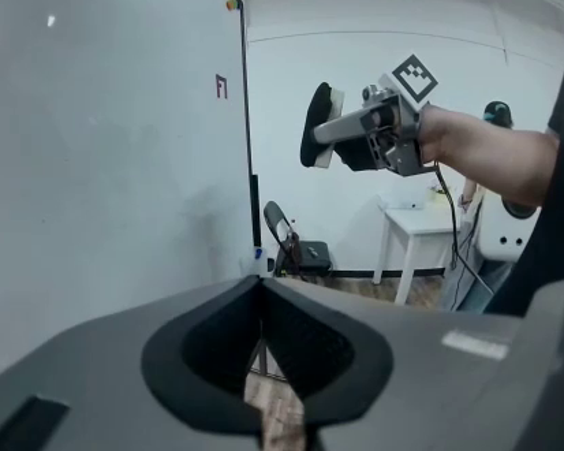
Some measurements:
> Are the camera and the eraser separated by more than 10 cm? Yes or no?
Yes.
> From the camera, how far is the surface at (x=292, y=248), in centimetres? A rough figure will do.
Approximately 152 cm.
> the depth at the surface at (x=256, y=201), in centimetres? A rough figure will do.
Approximately 69 cm.
